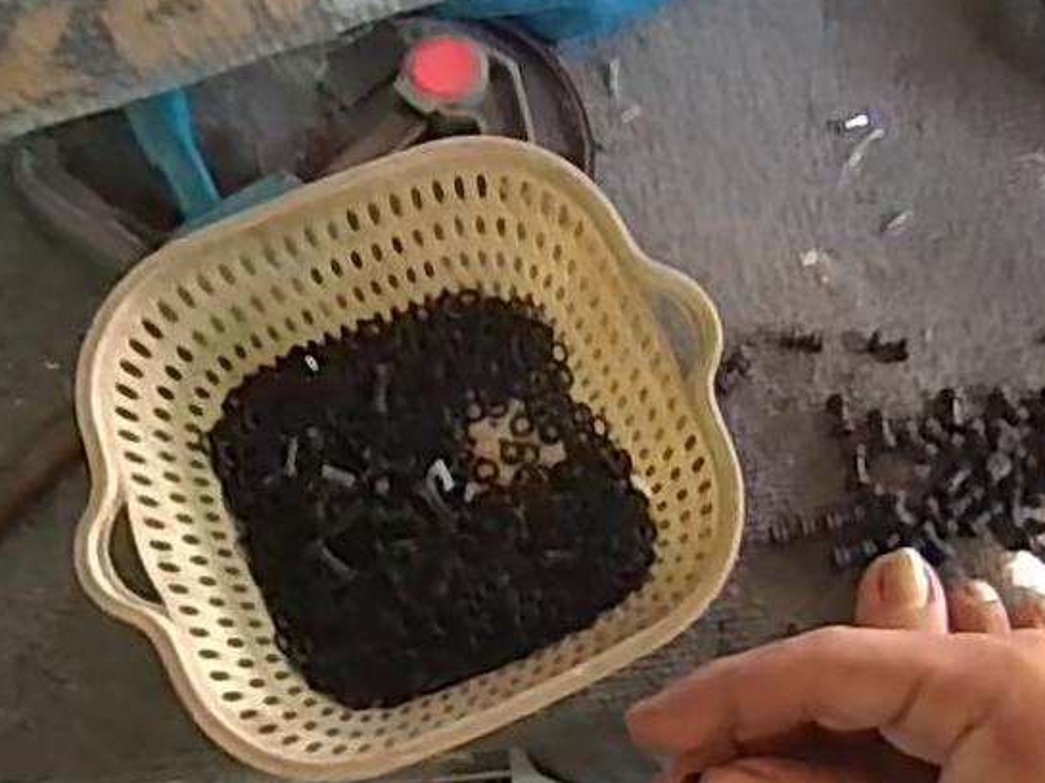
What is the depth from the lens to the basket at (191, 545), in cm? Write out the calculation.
Edges: (85, 458), (739, 462)
Physical size across the view ~ 24.0 cm
Apparent size = sqrt((739 - 85)**2 + (462 - 458)**2) = 654 px
Focal length ~ 1250 px
Depth = focal length * physical size / apparent size = 1250 * 24.0 / 654 = 45.9 cm
